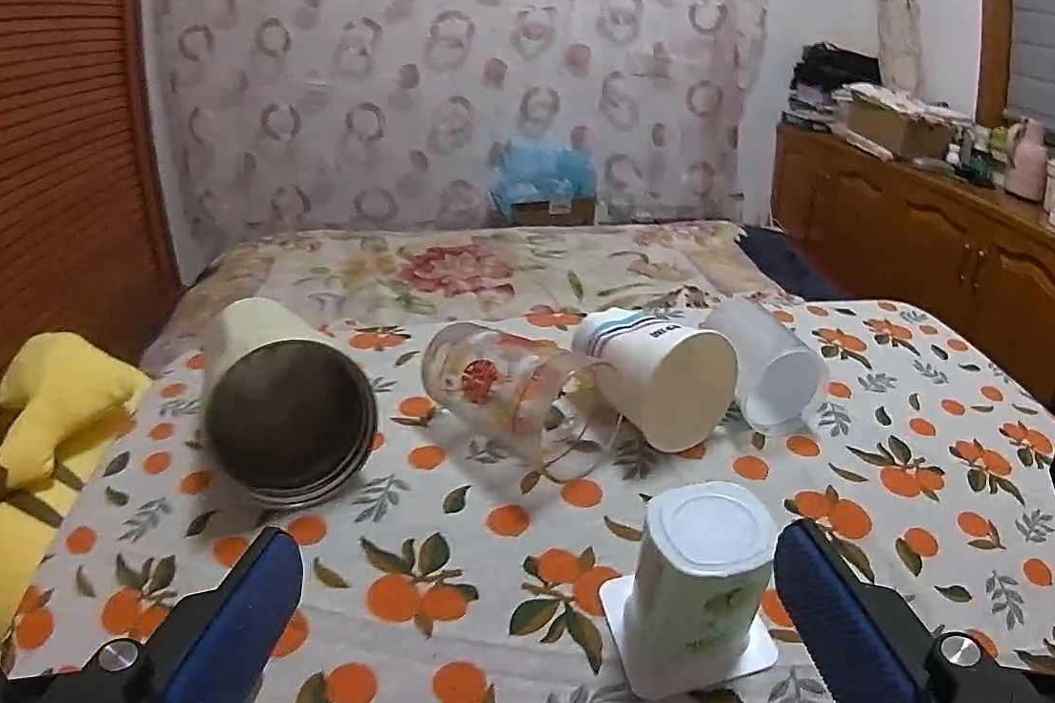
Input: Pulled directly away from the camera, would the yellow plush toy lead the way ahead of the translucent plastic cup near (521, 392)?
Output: yes
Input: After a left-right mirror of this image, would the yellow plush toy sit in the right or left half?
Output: right
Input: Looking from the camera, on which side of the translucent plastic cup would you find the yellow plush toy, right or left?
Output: left
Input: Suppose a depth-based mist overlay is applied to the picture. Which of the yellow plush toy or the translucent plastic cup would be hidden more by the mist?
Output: the yellow plush toy
